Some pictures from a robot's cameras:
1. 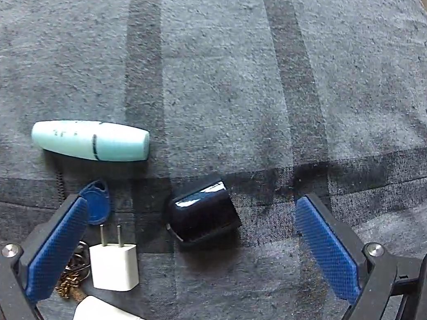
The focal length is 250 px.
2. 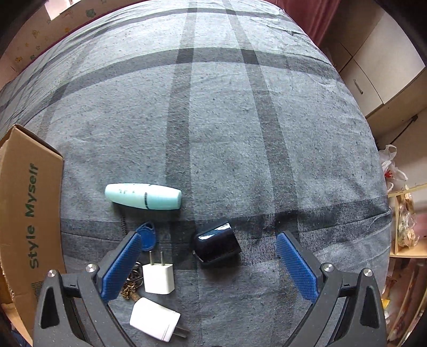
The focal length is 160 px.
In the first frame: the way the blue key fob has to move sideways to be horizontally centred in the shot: right.
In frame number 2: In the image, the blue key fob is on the left.
